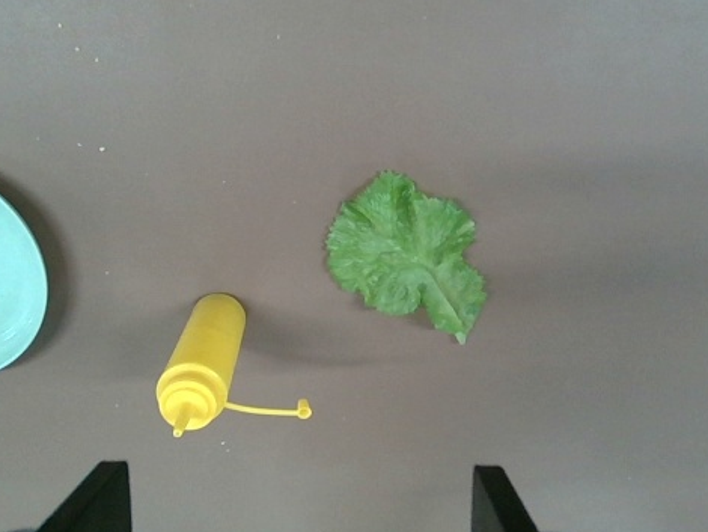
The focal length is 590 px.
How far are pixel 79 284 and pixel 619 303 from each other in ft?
1.59

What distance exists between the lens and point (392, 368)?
54.9 centimetres

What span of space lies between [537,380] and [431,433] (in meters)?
0.11

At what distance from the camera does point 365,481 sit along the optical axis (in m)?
0.59

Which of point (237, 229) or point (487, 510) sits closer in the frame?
point (487, 510)

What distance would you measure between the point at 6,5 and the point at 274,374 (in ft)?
1.22

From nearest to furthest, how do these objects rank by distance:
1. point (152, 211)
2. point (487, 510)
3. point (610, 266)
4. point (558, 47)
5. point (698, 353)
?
point (487, 510)
point (558, 47)
point (152, 211)
point (610, 266)
point (698, 353)

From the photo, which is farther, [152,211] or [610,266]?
[610,266]

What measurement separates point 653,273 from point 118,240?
0.47 m

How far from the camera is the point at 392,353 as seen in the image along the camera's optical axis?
544 mm

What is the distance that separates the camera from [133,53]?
0.45m

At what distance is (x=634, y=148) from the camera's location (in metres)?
0.49

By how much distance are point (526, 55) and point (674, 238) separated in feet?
0.70

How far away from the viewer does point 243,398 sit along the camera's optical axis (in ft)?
1.82

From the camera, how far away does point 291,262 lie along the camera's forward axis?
0.51 meters

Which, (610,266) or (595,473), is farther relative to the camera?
(595,473)

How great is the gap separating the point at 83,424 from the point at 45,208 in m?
0.21

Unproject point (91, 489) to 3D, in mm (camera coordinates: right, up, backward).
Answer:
(-60, -51, -131)

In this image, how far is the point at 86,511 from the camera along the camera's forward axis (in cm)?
12.3

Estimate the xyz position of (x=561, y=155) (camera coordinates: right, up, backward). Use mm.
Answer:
(172, 92, -487)

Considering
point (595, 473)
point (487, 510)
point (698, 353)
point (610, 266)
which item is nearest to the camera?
point (487, 510)

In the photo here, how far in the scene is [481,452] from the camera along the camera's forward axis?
1.918 feet

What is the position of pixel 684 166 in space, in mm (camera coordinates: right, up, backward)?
(279, 84, -494)
